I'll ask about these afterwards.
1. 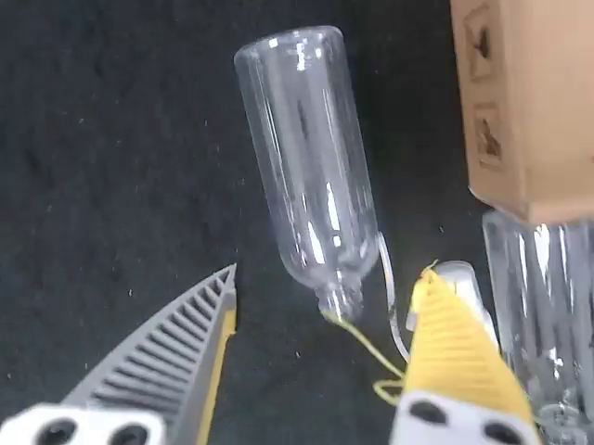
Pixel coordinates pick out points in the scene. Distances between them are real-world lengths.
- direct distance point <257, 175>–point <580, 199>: 4.8 inches
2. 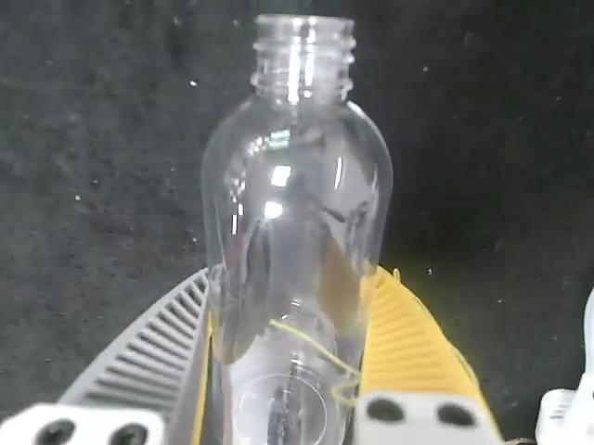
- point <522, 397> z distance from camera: 6.3 inches
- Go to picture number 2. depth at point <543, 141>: 4.7 inches
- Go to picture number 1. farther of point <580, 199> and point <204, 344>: point <580, 199>
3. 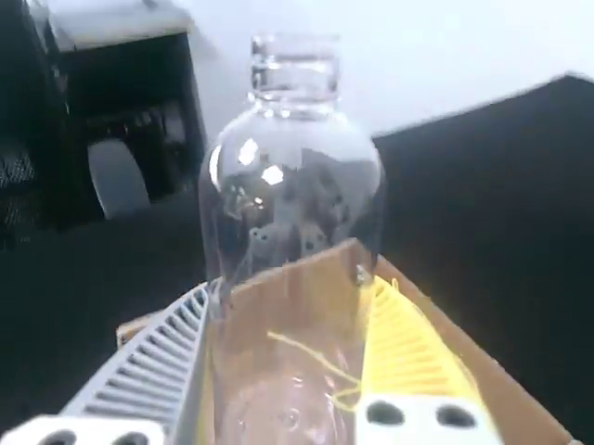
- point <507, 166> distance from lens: 19.0 inches
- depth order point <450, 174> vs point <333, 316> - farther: point <450, 174>
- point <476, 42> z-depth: 30.1 inches
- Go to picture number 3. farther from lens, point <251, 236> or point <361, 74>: point <361, 74>
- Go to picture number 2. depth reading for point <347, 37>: 4.3 inches
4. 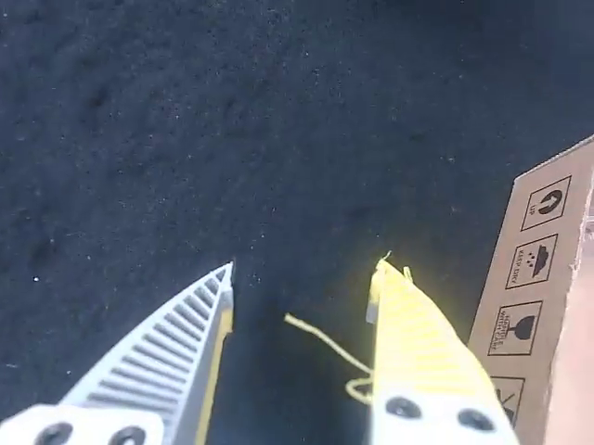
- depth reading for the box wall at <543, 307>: 6.3 inches
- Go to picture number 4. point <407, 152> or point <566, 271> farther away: point <407, 152>
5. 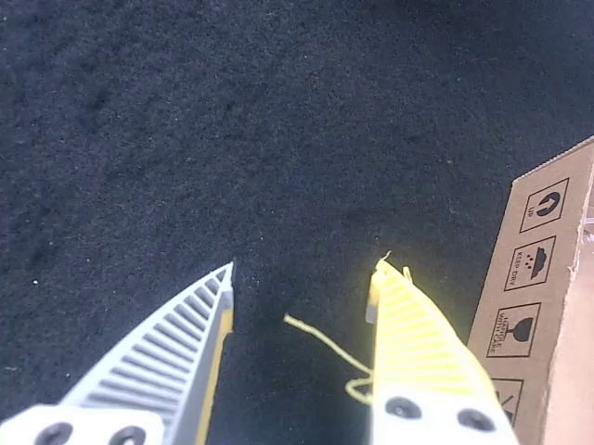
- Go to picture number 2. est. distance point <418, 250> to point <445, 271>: 0.5 inches
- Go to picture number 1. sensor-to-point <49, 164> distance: 7.9 inches
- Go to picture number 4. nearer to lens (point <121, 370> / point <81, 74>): point <121, 370>
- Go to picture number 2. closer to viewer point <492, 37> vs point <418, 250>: point <492, 37>
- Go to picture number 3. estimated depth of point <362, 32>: 38.1 inches
